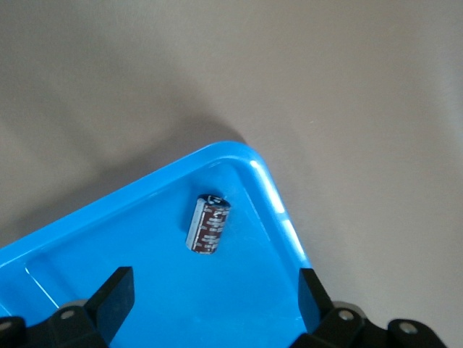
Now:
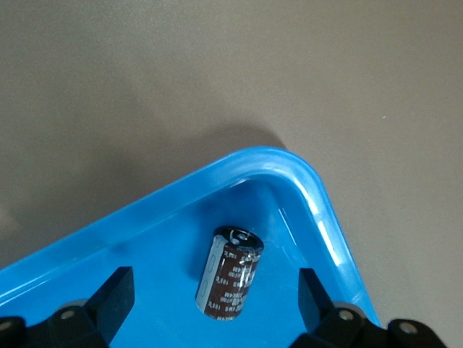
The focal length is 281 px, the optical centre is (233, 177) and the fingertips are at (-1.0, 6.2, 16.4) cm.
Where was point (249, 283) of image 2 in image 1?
[221, 229]
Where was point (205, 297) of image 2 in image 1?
[191, 239]
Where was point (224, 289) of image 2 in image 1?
[204, 233]
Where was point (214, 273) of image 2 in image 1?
[198, 223]
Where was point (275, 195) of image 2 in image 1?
[239, 174]
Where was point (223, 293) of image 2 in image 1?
[203, 235]
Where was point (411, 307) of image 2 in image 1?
[338, 255]
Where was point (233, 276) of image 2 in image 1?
[209, 224]
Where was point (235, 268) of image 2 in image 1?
[211, 218]
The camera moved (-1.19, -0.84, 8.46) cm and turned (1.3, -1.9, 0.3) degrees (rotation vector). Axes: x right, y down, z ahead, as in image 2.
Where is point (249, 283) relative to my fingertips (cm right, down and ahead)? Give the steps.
Match in image 1: (221, 229)
Lens distortion: small
Corrected for the turn = (221, 229) rotated by (-1.3, 1.9, -0.3) degrees = (231, 236)
Shift in y = 236 − 283 = -47 px
Pixels from centre = 236 − 177 = 59 px
Depth = (focal length × move down − pixels from centre × move ahead) ÷ shift = (281 × (-0.84) − 59 × 8.46) ÷ (-47) = (-236.04 − 499.14) ÷ (-47) = -735.18 ÷ (-47) = 15.6 cm
Right of the camera = (x − centre x) × depth ÷ focal length = (249 − 233) × 15.6 ÷ 281 = 0.9 cm
Down from the camera = (y − centre y) × depth ÷ focal length = (283 − 177) × 15.6 ÷ 281 = 5.9 cm
Offset = (right, down, depth) − fingertips = (0.9, 5.9, 15.6) − (-1.0, 6.2, 16.4) = (1.9, -0.3, -0.8) cm
Would closing now pinch that exact spot? yes
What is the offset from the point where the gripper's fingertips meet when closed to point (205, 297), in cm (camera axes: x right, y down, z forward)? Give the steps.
Match in image 1: (191, 239)
Lens distortion: small
Corrected for the turn = (191, 239) rotated by (-1.3, 1.9, -0.3) degrees = (201, 246)
Shift in y = 246 − 297 = -51 px
Pixels from centre = 246 − 177 = 69 px
Depth = (focal length × move down − pixels from centre × move ahead) ÷ shift = (281 × (-0.84) − 69 × 8.46) ÷ (-51) = (-236.04 − 583.74) ÷ (-51) = -819.78 ÷ (-51) = 16.1 cm
Right of the camera = (x − centre x) × depth ÷ focal length = (205 − 233) × 16.1 ÷ 281 = -1.6 cm
Down from the camera = (y − centre y) × depth ÷ focal length = (297 − 177) × 16.1 ÷ 281 = 6.9 cm
Offset = (right, down, depth) − fingertips = (-1.6, 6.9, 16.1) − (-1.0, 6.2, 16.4) = (-0.6, 0.7, -0.3) cm
Would closing now pinch that exact spot? yes
